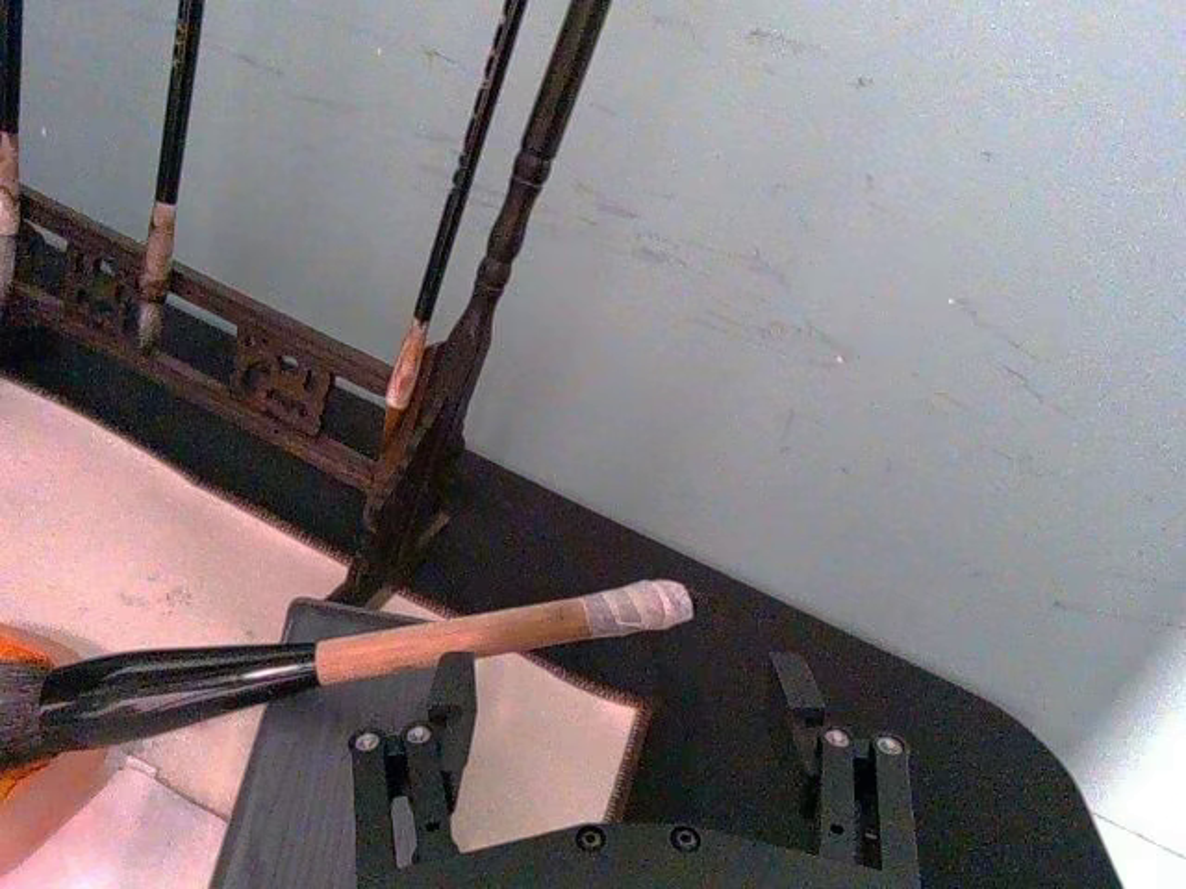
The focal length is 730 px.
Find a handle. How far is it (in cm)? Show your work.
Location: (643, 606)
Opposite edges: (316, 660), (689, 599)
Size in pixels = √((689 − 316)² + (660 − 599)²) = 378 px
Actual size ≈ 11.4 cm
Distance = focal length × actual size / size in pixels = 730 × 11.4 / 378 = 22.0 cm
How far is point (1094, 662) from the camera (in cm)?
43.3
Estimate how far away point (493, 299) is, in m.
0.281
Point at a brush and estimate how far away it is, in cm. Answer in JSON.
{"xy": [113, 699], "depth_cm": 20.7}
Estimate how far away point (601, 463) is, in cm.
47.5
